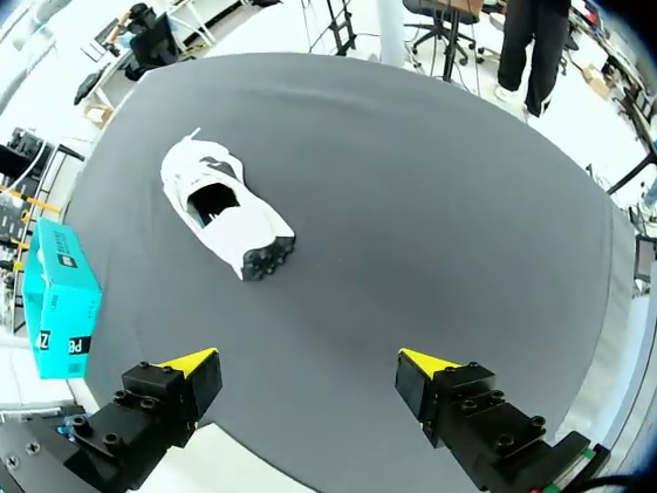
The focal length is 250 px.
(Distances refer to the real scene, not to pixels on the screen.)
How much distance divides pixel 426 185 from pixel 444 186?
0.025 m

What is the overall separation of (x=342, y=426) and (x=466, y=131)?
17.68 inches

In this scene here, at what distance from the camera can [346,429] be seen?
24.1 centimetres

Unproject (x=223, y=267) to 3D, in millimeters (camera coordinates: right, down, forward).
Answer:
(-148, 29, 326)

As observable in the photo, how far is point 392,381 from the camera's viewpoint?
250 mm

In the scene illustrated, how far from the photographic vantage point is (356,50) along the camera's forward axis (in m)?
0.991

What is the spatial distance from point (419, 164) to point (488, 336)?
0.240m

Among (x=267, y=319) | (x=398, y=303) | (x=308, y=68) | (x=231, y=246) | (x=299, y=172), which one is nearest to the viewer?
(x=231, y=246)

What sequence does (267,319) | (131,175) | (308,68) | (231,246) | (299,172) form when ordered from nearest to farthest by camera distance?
1. (231,246)
2. (267,319)
3. (299,172)
4. (308,68)
5. (131,175)

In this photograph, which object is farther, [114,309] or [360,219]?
[114,309]

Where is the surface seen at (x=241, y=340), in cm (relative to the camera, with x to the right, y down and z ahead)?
(-11.3, 12.3, 29.4)

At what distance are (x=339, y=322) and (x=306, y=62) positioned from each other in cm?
49.3

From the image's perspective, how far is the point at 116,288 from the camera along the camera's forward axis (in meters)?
0.366

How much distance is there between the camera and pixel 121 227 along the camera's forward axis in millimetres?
404

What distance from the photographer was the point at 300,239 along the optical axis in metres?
0.315

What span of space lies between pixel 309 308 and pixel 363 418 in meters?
0.154

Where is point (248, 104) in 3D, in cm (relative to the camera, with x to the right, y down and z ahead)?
(-14.7, -27.6, 40.3)

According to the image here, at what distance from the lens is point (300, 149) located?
0.351m

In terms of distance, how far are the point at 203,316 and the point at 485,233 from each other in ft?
1.320

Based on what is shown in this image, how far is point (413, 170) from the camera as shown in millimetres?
311

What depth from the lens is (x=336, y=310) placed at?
0.931 feet

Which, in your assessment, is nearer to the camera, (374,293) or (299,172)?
(374,293)

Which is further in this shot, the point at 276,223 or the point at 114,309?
the point at 114,309
